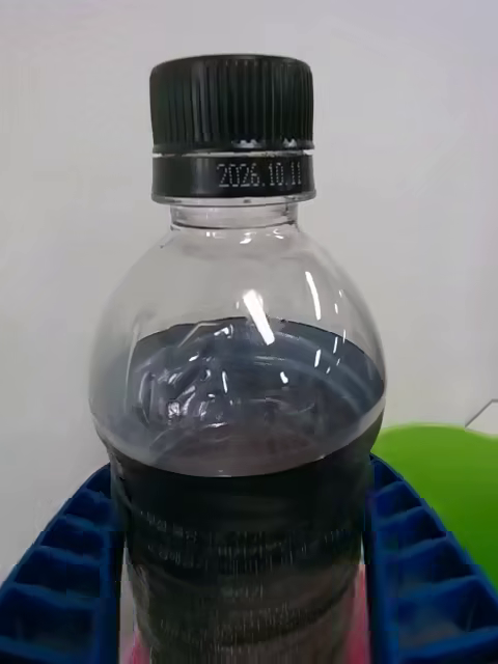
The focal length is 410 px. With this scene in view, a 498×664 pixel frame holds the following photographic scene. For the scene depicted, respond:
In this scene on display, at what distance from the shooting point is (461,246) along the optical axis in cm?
44.2

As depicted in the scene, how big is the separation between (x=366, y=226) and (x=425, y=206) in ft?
0.273

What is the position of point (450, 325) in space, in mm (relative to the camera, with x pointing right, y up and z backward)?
(246, 11, -491)

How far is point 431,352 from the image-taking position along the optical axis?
1.595 ft

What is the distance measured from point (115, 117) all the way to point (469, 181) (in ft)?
1.158

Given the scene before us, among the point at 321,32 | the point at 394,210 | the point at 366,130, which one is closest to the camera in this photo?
the point at 321,32

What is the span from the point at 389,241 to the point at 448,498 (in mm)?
233

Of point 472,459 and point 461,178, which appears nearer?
point 472,459

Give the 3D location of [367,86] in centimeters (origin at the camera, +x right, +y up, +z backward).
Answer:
(8.5, 17.4, -28.5)

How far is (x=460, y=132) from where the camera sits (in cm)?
37.0

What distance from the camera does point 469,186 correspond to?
0.410 m

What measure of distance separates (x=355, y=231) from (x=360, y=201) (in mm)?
24

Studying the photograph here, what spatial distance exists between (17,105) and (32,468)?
0.211 meters

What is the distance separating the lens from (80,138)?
210 millimetres

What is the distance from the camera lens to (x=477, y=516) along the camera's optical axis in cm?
34.4

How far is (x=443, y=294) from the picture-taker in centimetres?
45.6

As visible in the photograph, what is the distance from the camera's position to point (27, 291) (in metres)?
0.225

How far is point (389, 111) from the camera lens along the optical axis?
306 millimetres

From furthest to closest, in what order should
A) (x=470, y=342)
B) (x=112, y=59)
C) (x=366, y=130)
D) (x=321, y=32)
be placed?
1. (x=470, y=342)
2. (x=366, y=130)
3. (x=321, y=32)
4. (x=112, y=59)

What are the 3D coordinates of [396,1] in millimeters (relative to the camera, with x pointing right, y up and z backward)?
(101, 225, -273)

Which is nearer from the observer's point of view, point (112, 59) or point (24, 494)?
point (112, 59)

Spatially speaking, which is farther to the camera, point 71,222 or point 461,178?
point 461,178

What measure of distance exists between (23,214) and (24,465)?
0.157 m
